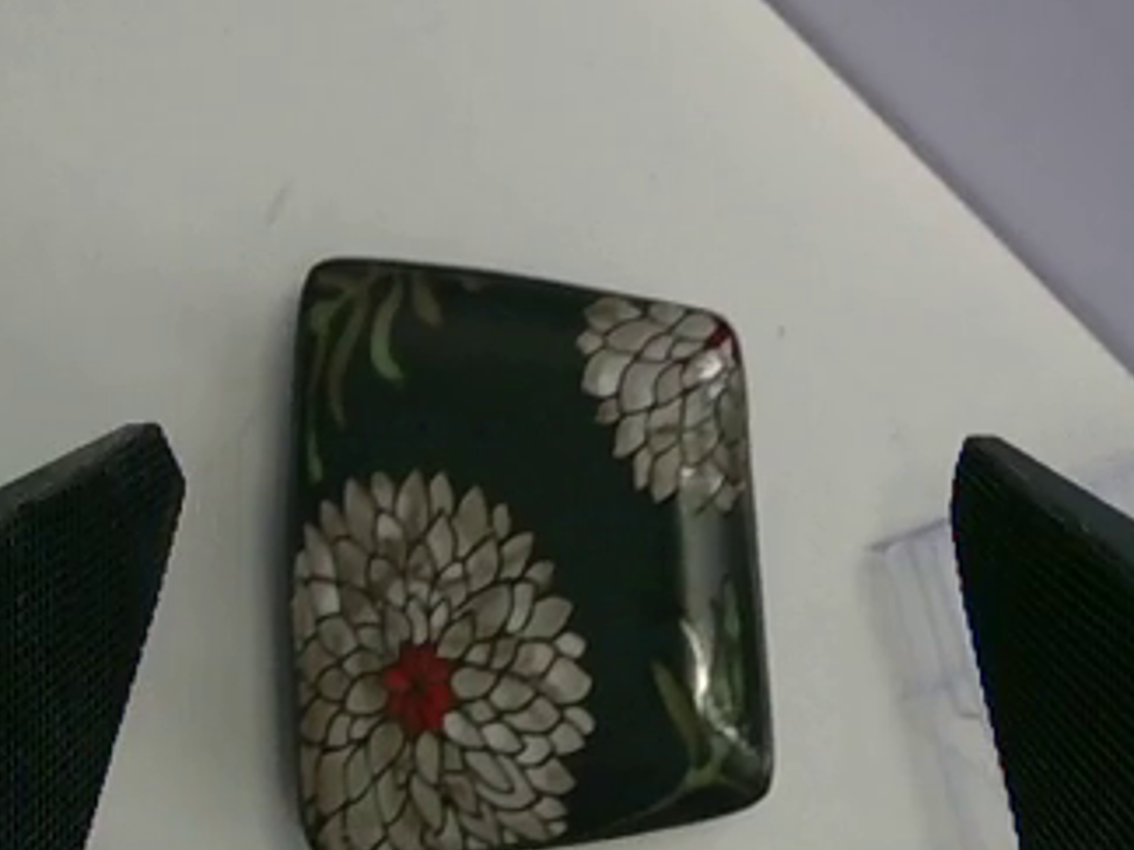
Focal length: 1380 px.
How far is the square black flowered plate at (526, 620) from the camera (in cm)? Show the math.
Real size ≈ 19.1 cm
Edge pixels: (513, 277), (538, 843)
Size in pixels = √((538 − 513)² + (843 − 277)²) = 567 px
Depth = focal length × real size ÷ size in pixels = 1380 × 19.1 ÷ 567 = 46.5 cm
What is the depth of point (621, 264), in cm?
55.7
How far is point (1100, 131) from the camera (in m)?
0.660
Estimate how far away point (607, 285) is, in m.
0.550
